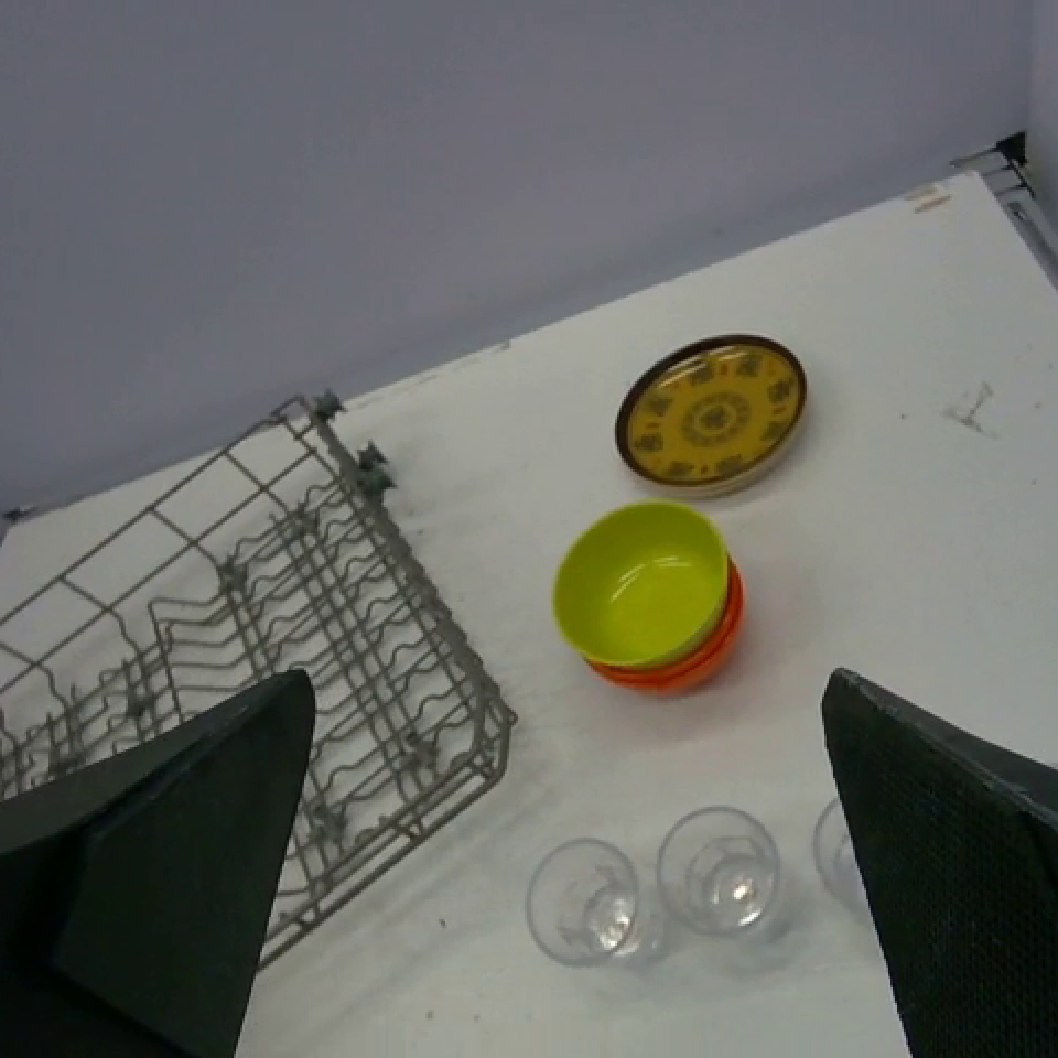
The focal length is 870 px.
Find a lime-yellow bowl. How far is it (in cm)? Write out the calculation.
Position in the image: (642, 583)
Edge pixels: (556, 585), (728, 585)
Span in the image = 728 - 556 = 172 px
Physical span: about 10.7 cm
Distance from the camera = focal length * physical span / span in the image = 870 * 10.7 / 172 = 54.1 cm
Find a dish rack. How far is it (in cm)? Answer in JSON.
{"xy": [270, 563], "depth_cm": 79.6}
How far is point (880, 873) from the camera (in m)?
0.119
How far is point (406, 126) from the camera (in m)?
0.699
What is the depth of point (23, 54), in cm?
63.9
